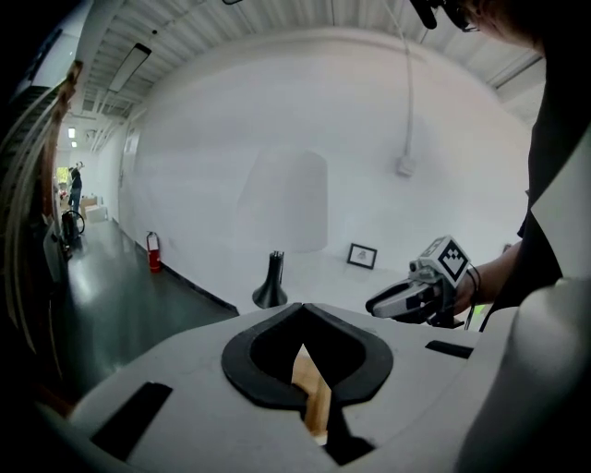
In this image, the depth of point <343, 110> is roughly 62.0 centimeters.
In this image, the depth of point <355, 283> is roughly 71.7 centimeters.
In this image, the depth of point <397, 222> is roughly 67.6 centimeters.
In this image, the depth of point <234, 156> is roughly 81.3 centimeters.
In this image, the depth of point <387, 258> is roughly 72.0 centimeters.
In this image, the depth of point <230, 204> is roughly 88.2 centimeters.
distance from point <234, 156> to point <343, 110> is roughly 73.6 centimeters
